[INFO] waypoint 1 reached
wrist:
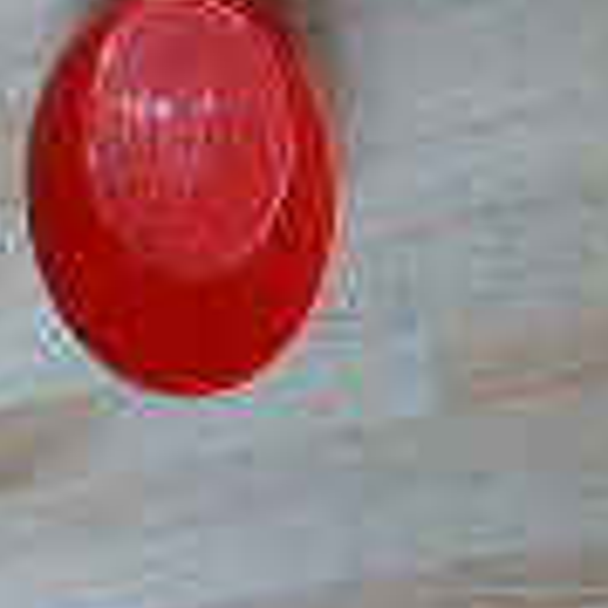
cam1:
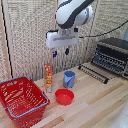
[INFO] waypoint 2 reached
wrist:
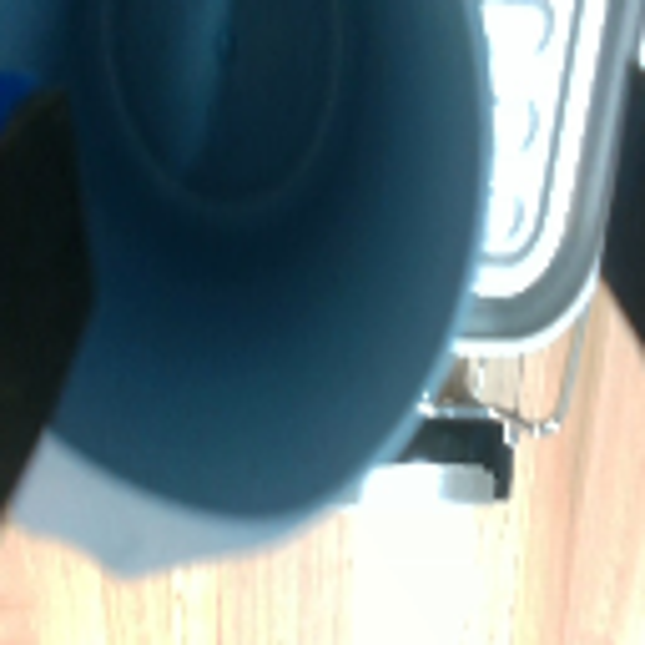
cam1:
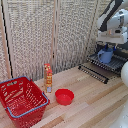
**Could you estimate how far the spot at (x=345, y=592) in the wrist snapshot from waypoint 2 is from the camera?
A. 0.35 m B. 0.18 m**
A

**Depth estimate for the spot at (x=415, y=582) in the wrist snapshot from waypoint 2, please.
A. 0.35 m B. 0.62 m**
A

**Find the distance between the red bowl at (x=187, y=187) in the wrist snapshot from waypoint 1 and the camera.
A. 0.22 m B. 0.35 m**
B

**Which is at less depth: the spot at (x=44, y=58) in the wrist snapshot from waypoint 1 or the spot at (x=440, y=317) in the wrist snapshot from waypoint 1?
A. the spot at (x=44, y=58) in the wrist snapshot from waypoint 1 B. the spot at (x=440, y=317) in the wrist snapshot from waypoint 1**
A

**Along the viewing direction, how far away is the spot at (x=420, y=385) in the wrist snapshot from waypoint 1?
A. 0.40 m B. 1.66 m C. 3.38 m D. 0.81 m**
A

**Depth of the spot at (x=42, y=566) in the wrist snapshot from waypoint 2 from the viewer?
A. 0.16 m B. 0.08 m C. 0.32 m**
C

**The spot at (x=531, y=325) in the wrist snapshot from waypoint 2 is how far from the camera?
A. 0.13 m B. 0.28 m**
B

